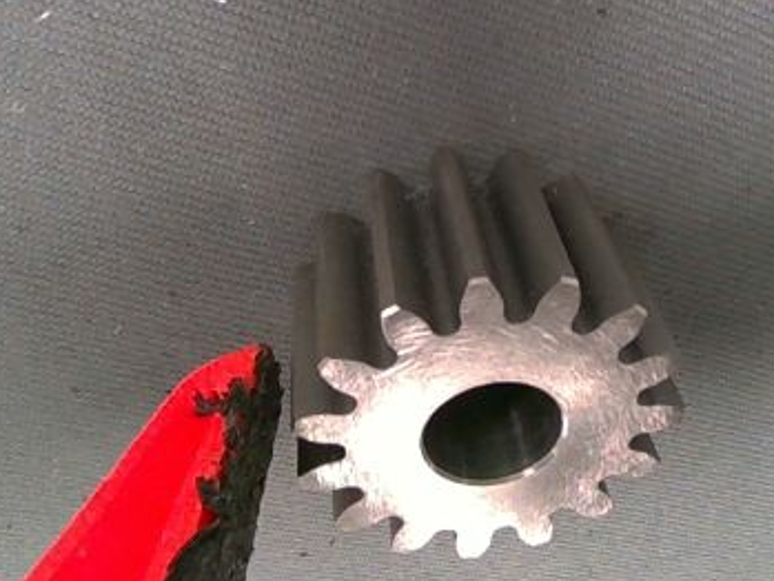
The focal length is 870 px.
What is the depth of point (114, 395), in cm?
11.2
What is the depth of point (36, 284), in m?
0.10
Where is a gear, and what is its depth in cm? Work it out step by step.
Location: (482, 353)
Endpoints: (296, 353), (673, 353)
Apparent size = 673 − 296 = 377 px
True size ≈ 3.9 cm
Depth = focal length × true size / apparent size = 870 × 3.9 / 377 = 9.0 cm
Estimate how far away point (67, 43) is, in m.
0.09
